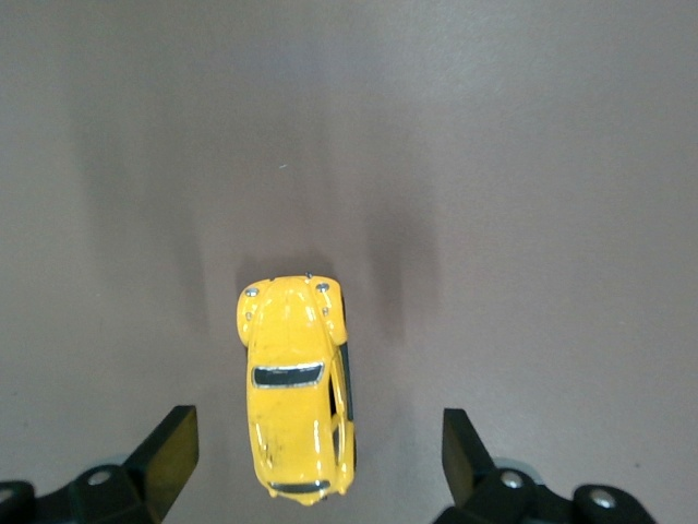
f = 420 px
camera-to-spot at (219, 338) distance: 0.204 metres
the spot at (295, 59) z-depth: 0.189 metres
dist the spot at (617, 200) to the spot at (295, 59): 0.158 metres
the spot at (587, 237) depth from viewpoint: 0.190 metres
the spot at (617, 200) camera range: 0.188 metres
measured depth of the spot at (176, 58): 0.191 metres
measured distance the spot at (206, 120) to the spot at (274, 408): 0.131 metres
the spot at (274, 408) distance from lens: 0.169 metres
